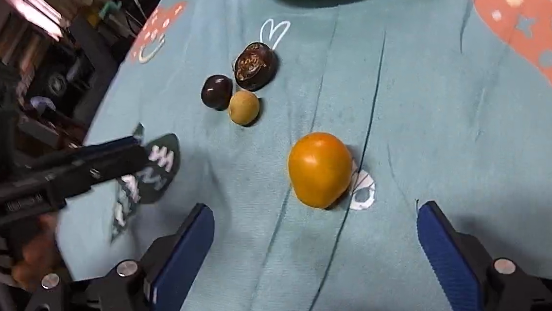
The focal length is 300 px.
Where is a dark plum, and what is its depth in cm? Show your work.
Position in the image: (217, 92)
Endpoints: (211, 108), (222, 74)
Apparent size = sqrt((222 - 211)**2 + (108 - 74)**2) = 36 px
Actual size ~ 3.2 cm
Depth = focal length * actual size / apparent size = 300 * 3.2 / 36 = 26.7 cm
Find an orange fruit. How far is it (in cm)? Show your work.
Position in the image: (320, 170)
Endpoints: (310, 207), (329, 133)
Apparent size = sqrt((329 - 310)**2 + (207 - 133)**2) = 76 px
Actual size ~ 4.3 cm
Depth = focal length * actual size / apparent size = 300 * 4.3 / 76 = 17.0 cm
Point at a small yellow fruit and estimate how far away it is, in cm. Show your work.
Position in the image: (243, 108)
Endpoints: (238, 124), (250, 92)
Apparent size = sqrt((250 - 238)**2 + (124 - 92)**2) = 34 px
Actual size ~ 2.8 cm
Depth = focal length * actual size / apparent size = 300 * 2.8 / 34 = 24.7 cm
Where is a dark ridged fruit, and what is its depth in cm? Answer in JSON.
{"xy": [255, 66], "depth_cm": 24.6}
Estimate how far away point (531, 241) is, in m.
0.114
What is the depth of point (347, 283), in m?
0.150
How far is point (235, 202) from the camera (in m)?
0.212
